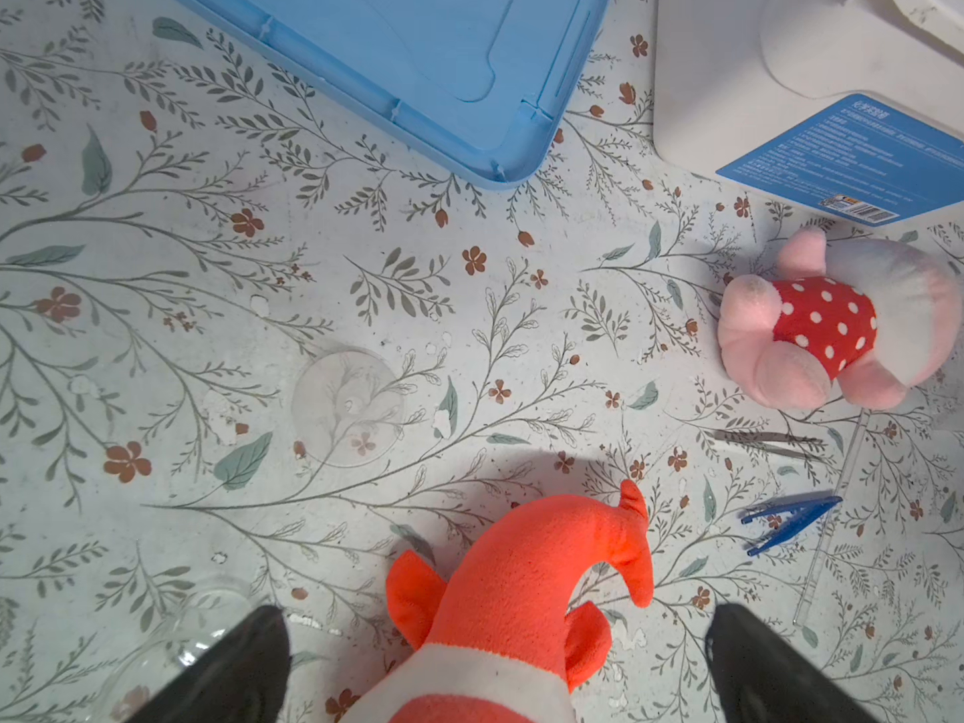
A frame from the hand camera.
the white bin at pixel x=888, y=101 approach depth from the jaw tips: 217 millimeters.
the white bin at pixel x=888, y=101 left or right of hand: Right.
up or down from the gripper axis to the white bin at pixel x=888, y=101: Up.
